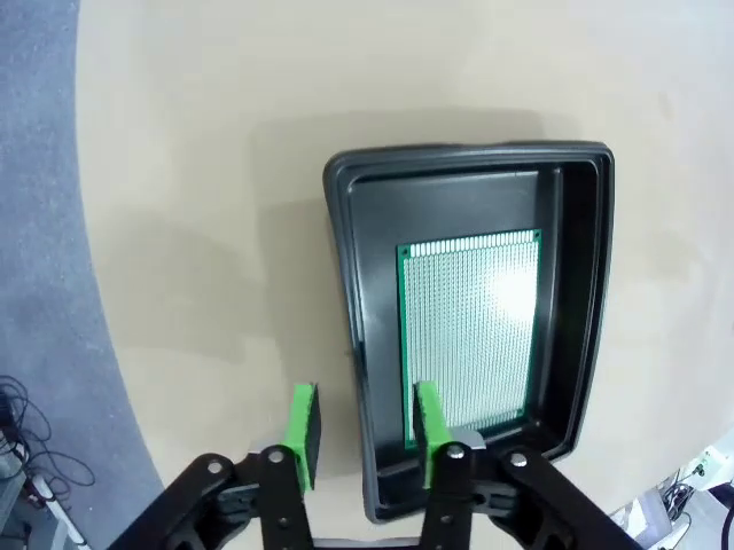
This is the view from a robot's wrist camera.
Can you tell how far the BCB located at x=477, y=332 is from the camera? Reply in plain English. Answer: Along the camera's viewing axis, the BCB located at x=477, y=332 is 21.2 centimetres out.
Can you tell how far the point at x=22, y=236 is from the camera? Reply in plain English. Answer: Along the camera's viewing axis, the point at x=22, y=236 is 86.3 centimetres out.
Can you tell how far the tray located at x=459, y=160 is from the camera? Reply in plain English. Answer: Along the camera's viewing axis, the tray located at x=459, y=160 is 15.1 centimetres out.
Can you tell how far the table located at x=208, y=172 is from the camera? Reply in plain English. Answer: Along the camera's viewing axis, the table located at x=208, y=172 is 15.6 centimetres out.
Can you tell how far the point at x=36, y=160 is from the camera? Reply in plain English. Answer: Along the camera's viewing axis, the point at x=36, y=160 is 81.7 centimetres out.
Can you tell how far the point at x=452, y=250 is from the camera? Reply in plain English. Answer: Along the camera's viewing axis, the point at x=452, y=250 is 19.4 centimetres out.
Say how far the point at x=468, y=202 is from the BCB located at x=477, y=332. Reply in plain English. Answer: Straight-line distance, the point at x=468, y=202 to the BCB located at x=477, y=332: 7.0 centimetres.
